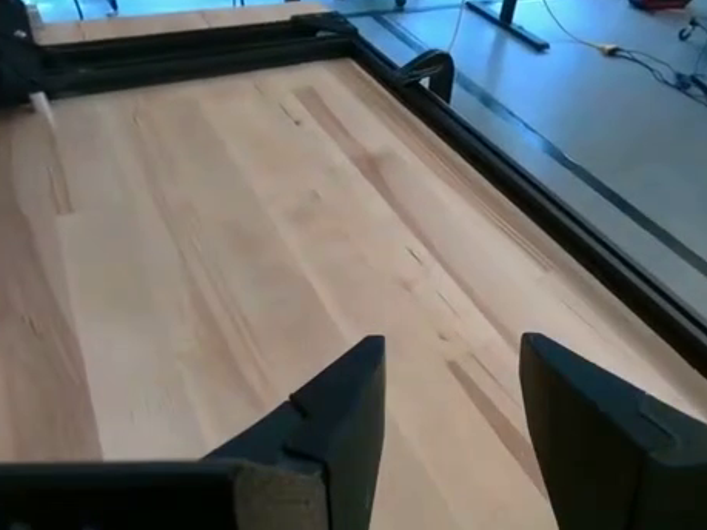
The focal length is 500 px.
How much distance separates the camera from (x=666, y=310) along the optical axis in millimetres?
308

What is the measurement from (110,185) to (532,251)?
32.4 cm

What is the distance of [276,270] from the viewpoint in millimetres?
344

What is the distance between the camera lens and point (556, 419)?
0.081 m

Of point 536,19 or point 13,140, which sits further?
point 536,19

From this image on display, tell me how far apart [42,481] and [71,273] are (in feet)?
1.104

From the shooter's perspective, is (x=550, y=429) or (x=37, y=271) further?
(x=37, y=271)

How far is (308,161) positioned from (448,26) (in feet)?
10.031

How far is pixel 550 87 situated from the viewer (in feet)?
8.458

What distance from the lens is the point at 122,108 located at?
48.3 cm

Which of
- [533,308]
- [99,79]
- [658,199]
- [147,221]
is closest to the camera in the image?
[533,308]

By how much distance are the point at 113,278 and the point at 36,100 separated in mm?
232

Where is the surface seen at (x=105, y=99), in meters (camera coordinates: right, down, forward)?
(-0.229, -0.155, 0.493)

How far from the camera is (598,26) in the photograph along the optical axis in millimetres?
3278

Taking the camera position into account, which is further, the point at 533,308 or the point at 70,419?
the point at 533,308

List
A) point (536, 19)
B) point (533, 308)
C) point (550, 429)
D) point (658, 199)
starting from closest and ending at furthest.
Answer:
point (550, 429), point (533, 308), point (658, 199), point (536, 19)

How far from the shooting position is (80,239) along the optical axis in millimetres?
359

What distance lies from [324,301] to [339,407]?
255mm

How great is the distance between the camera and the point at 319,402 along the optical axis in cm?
7.4

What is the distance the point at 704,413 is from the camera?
10.66 inches

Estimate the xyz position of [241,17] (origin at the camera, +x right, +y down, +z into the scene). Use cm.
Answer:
(-13.4, -29.8, 62.1)

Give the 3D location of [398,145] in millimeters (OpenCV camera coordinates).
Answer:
(42, -110, 460)

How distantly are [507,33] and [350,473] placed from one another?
11.493 ft
